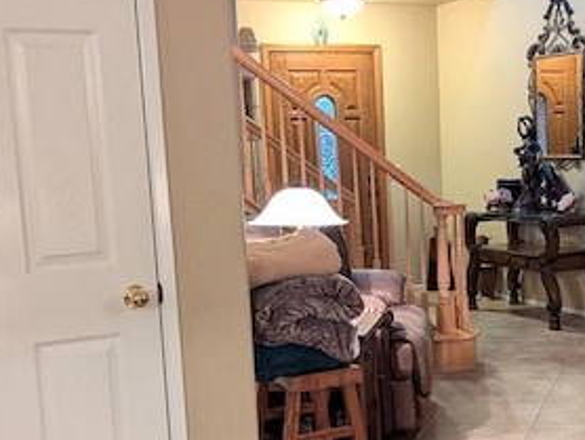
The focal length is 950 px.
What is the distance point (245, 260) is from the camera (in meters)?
2.62

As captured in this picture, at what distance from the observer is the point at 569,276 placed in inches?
258

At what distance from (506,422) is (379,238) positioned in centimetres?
212

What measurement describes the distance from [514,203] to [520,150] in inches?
14.7

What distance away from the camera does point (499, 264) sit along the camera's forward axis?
651 cm

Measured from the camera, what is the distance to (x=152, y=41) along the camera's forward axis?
8.10 feet

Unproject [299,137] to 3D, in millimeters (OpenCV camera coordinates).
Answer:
(60, -576, 6848)

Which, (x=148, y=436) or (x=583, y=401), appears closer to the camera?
(x=148, y=436)

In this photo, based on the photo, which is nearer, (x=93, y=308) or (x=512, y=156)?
(x=93, y=308)

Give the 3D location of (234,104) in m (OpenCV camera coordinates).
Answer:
(-0.15, -0.30, 2.58)

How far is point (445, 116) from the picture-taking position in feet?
26.3

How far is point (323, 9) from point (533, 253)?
2.72 m

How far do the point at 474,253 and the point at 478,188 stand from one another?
100 centimetres

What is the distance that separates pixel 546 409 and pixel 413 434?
70 cm

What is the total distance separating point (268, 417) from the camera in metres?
3.26

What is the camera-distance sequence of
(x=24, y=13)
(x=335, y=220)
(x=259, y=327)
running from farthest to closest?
(x=335, y=220), (x=259, y=327), (x=24, y=13)

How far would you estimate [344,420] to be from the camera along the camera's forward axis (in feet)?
11.8

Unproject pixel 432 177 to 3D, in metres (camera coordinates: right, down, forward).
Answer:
(1.19, -0.35, 8.09)

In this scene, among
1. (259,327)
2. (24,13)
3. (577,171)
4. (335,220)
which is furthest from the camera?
(577,171)

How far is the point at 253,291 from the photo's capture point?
112 inches

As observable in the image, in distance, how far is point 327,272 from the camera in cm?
289

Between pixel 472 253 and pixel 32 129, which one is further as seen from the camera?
pixel 472 253

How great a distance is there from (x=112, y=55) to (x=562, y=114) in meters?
4.66
